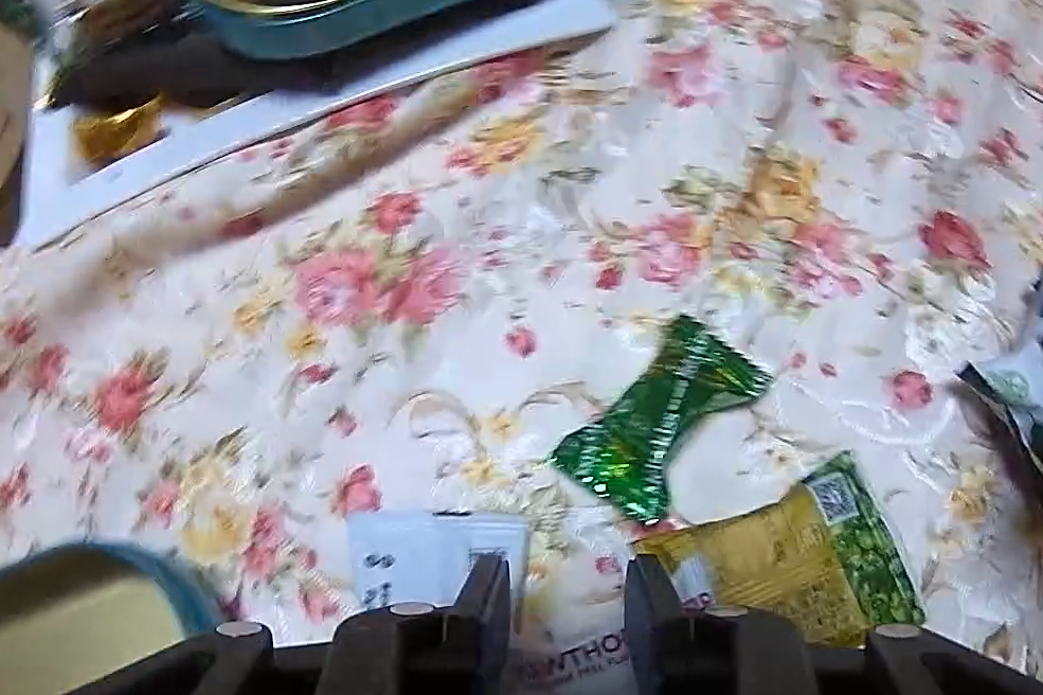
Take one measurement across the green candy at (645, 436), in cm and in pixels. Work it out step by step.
Physical size ≈ 5.5 cm
Edge pixels: (599, 495), (721, 342)
Apparent size = √((721 − 599)² + (495 − 342)²) = 196 px
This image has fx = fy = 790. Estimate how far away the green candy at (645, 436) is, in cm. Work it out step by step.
Depth = focal length × physical size / apparent size = 790 × 5.5 / 196 = 22.2 cm
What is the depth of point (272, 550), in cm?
21.1
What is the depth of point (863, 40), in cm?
25.7
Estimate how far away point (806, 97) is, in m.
0.249
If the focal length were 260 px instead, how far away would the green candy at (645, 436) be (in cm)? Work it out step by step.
Depth = focal length × physical size / apparent size = 260 × 5.5 / 196 = 7.3 cm
